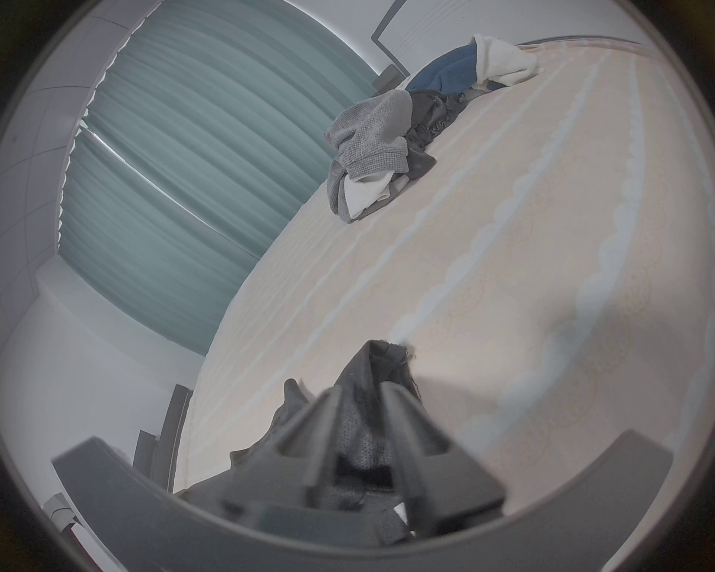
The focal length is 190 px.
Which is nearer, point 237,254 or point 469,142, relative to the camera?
point 469,142

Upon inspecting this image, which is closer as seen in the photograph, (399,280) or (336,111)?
(399,280)

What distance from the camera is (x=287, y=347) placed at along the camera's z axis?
0.774ft

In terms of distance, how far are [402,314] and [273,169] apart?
149.3 cm

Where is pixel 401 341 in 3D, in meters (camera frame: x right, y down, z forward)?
(0.029, 0.036, 0.123)

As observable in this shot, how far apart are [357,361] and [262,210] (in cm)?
154.5

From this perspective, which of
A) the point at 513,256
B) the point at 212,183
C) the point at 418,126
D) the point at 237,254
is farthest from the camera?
the point at 237,254

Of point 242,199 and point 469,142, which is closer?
point 469,142

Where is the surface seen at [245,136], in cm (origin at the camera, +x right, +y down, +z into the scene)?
(-76.2, -103.3, 99.9)

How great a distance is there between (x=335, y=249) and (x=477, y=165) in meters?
0.216

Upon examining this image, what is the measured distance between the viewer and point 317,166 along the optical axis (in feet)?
4.118

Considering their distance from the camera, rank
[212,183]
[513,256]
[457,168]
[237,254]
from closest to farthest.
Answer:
[513,256] → [457,168] → [212,183] → [237,254]

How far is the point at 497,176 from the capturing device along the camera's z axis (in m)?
0.129

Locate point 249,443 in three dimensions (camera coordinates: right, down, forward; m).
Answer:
(-0.135, 0.197, 0.182)

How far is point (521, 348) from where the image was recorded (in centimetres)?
7.0

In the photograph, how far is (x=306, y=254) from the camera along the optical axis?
397 mm

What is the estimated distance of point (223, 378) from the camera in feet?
1.340

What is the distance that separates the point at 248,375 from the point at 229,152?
1493mm

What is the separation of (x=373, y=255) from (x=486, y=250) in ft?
0.380

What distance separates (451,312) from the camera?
10.8cm

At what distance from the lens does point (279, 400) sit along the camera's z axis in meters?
0.184

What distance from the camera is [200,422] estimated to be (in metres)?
0.408

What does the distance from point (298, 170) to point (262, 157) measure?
0.279 m
